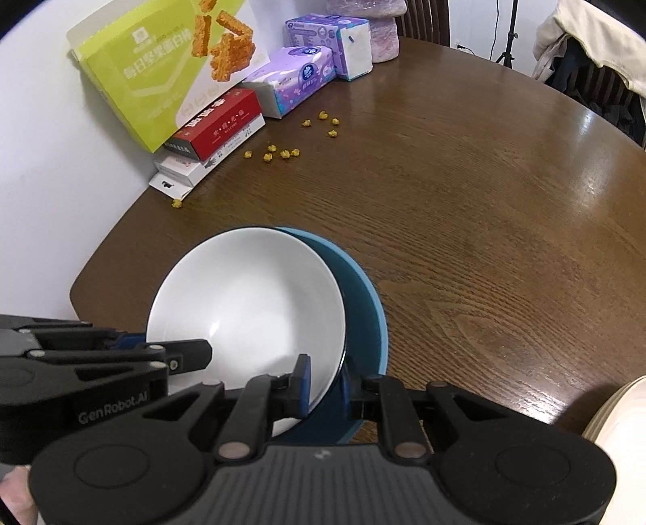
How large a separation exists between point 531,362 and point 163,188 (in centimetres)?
43.5

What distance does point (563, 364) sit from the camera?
185 mm

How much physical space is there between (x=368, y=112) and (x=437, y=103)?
104 millimetres

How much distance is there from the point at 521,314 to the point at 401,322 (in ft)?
0.345

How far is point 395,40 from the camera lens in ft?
1.236

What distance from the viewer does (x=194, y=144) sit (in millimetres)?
279

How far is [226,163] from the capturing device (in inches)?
13.03

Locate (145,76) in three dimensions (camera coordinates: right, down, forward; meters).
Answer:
(-0.185, -0.223, 0.209)

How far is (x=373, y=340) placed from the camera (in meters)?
0.145

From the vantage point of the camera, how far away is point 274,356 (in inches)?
6.52

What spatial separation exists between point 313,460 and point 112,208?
411 millimetres

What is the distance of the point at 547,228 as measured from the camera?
0.778ft

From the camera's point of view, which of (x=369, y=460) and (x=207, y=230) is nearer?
(x=369, y=460)

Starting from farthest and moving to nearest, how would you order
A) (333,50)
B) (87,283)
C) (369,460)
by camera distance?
(333,50)
(87,283)
(369,460)

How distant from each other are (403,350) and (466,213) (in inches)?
5.74

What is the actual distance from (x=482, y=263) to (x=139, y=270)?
0.342 metres

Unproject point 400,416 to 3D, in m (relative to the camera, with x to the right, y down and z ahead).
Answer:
(0.019, 0.031, 0.069)

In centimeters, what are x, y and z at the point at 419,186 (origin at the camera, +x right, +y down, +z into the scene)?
(9.5, -10.4, 27.5)

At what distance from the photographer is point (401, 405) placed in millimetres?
75

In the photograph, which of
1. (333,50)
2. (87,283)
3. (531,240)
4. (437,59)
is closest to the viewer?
(531,240)

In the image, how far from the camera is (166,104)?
253mm

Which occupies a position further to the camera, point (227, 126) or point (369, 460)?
point (227, 126)

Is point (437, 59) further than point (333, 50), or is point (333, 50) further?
point (437, 59)
